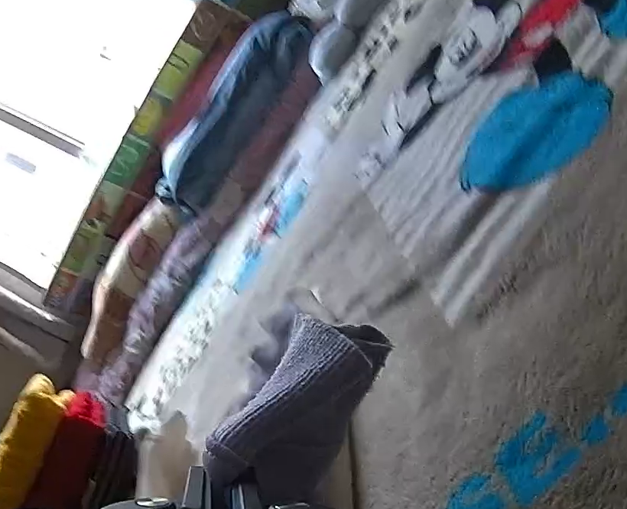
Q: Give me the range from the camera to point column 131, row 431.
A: about 65.2 cm
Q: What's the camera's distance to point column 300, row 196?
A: about 73.8 cm
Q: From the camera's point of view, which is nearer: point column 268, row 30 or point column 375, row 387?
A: point column 375, row 387
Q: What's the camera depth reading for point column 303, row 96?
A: about 126.9 cm
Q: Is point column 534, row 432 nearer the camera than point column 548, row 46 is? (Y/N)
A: Y
